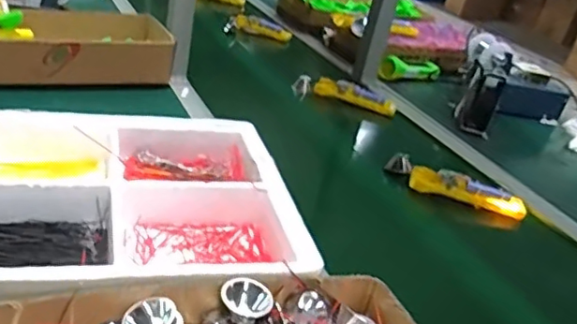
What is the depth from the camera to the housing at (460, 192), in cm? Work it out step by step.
Edge pixels: (408, 174), (525, 207)
Actual size across the view ≈ 18.5 cm
Apparent size = √((525 − 408)² + (207 − 174)²) = 122 px
Focal length ≈ 570 px
Distance from the camera = focal length × actual size ÷ apparent size = 570 × 18.5 ÷ 122 = 86.4 cm
